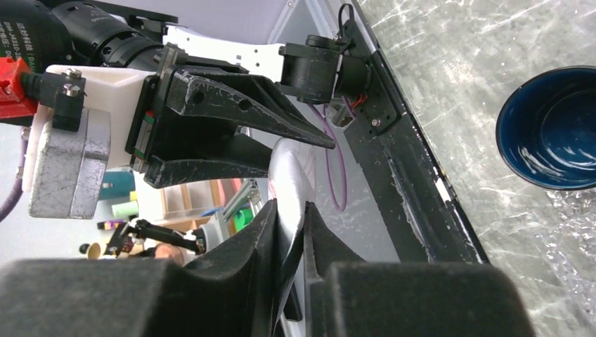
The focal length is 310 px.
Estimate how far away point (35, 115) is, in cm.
12.1
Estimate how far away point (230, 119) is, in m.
0.189
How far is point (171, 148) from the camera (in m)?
0.182
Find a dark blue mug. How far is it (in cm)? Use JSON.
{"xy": [547, 116], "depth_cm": 28.3}
